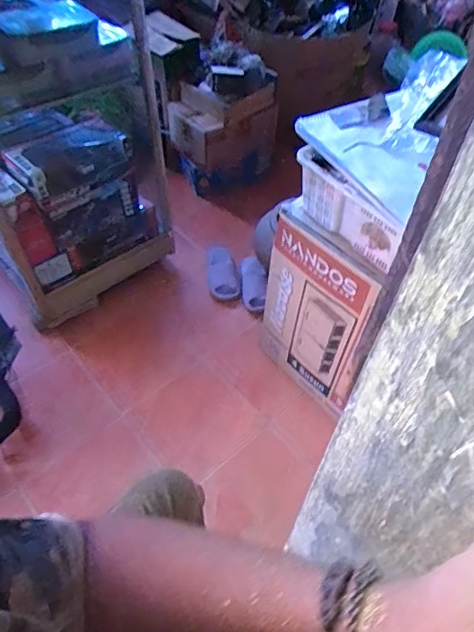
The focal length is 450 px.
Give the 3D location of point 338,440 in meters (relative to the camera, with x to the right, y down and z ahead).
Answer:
(0.076, 0.093, 0.336)

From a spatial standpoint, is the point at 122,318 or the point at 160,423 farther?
the point at 122,318

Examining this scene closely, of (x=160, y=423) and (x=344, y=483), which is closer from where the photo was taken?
(x=344, y=483)

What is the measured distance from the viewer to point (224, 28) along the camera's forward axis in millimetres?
1825

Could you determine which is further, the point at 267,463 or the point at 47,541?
the point at 267,463

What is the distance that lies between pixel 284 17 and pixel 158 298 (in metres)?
1.453

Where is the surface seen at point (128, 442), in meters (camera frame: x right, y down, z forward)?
(-0.310, 0.363, 1.325)

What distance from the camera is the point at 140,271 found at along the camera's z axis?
1.605 metres

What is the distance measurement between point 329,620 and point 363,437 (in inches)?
4.84

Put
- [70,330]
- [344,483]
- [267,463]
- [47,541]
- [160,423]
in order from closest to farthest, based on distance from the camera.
[47,541] → [344,483] → [267,463] → [160,423] → [70,330]

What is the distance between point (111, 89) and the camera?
4.525 ft

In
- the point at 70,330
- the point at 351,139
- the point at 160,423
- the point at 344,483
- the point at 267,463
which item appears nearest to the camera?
the point at 344,483

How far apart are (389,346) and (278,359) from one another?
113.8cm

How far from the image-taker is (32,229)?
134.8 centimetres

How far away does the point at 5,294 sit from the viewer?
1.609 metres

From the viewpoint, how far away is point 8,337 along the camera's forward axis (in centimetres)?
160.2

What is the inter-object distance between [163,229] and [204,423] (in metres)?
0.700

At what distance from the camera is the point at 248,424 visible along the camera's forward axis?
1.343 metres

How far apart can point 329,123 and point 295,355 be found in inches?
24.86

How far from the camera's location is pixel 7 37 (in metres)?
1.109

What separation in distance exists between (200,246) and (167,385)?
0.620 m

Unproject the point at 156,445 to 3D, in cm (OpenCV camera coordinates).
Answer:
(-23.0, 37.5, 133.3)

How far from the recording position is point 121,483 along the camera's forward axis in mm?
1298
